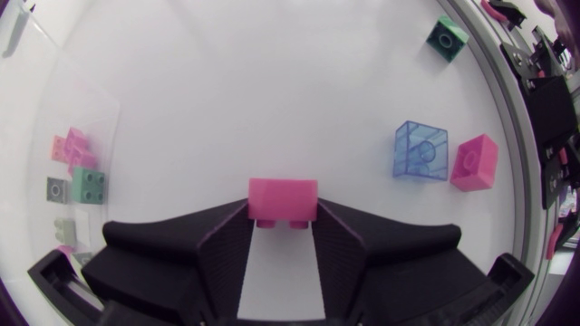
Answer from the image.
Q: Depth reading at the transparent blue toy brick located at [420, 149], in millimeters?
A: about 98 mm
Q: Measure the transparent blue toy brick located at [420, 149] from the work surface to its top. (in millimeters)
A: about 23 mm
